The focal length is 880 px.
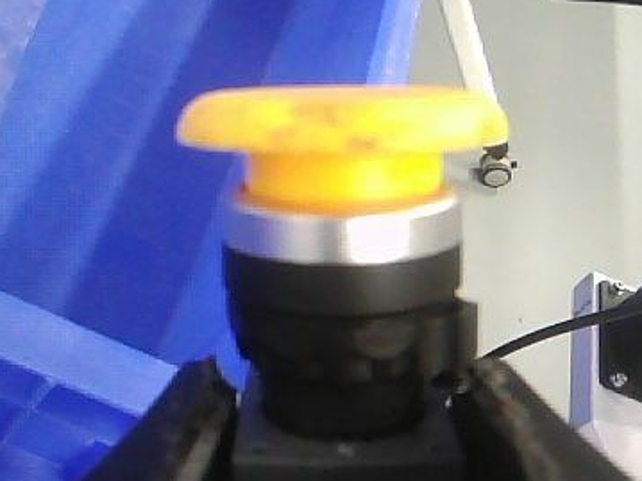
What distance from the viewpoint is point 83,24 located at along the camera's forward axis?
472 mm

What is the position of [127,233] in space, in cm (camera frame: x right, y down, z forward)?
(-9.2, -0.3, 42.2)

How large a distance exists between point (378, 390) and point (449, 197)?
0.078 ft

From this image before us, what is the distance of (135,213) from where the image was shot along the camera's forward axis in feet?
1.41

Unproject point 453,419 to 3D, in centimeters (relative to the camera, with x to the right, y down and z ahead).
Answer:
(1.7, 2.3, 11.3)

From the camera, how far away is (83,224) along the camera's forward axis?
41.3cm

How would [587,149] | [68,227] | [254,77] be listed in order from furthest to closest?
1. [587,149]
2. [254,77]
3. [68,227]

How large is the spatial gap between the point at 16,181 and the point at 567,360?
366mm

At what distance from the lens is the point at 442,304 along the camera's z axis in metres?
0.10

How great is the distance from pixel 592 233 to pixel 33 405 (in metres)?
1.71

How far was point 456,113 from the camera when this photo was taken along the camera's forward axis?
0.09 m

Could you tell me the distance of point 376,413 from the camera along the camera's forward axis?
0.337 ft

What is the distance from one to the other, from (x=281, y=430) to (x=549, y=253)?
168.8 centimetres

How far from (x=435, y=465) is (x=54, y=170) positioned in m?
0.35

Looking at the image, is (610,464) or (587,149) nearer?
(610,464)

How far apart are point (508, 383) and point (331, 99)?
42 millimetres

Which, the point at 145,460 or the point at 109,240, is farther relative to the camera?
the point at 109,240

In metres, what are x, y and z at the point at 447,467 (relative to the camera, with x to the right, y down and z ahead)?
(0.014, 0.026, 0.100)

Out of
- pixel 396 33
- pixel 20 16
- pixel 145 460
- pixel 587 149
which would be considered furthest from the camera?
pixel 587 149

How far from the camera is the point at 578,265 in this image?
174.9 cm

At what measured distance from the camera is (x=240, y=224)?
0.10 metres

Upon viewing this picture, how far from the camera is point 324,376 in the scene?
0.10 meters

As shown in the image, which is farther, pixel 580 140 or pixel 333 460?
pixel 580 140
